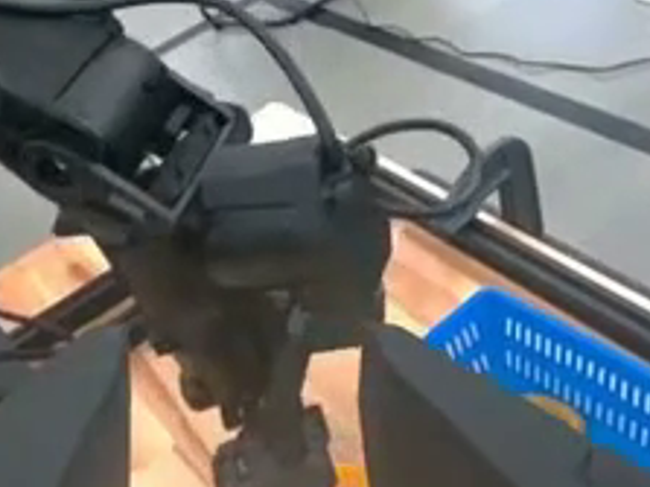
What is the distance between the camera and pixel <109, 91>, in inches? Round it. Digits only.
16
Which one is farther, camera-wise: pixel <566, 158> or pixel <97, 435>?
pixel <566, 158>
Please determine how far apart pixel <141, 269> and pixel <106, 147> are. Give it in inches. Round it. Digits only.
3
how far is pixel <566, 158> from pixel <109, 91> in real life
Give it in inches. Round it. Digits only.
73
Need depth of pixel <18, 193> from the camera. Give it in inches. Round it. Digits only.
98
is pixel <141, 269> closer than 9 inches to the camera
no
I'd like to know the distance between pixel <636, 141> and pixel <97, 435>. Give it in inches. Round it. Digits only.
85
